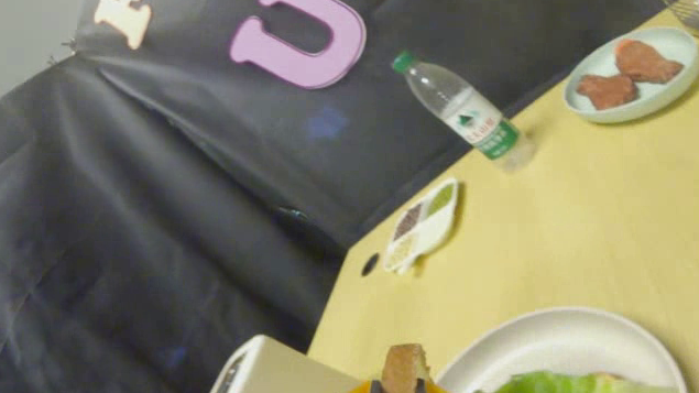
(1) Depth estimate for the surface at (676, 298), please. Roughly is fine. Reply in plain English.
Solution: About 15 centimeters from the camera.
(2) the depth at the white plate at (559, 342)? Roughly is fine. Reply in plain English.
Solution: The camera is 20 centimeters from the white plate at (559, 342).
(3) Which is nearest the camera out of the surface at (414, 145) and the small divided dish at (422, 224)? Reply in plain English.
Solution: That would be the small divided dish at (422, 224).
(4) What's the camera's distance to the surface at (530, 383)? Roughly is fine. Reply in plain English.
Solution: About 18 centimeters.
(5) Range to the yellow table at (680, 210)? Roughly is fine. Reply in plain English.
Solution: 19 centimeters from the camera.
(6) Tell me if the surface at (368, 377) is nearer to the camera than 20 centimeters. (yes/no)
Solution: No.
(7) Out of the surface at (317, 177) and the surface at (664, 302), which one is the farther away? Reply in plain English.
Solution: The farther one is the surface at (317, 177).
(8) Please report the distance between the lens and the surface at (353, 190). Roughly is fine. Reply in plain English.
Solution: Depth: 99 centimeters.
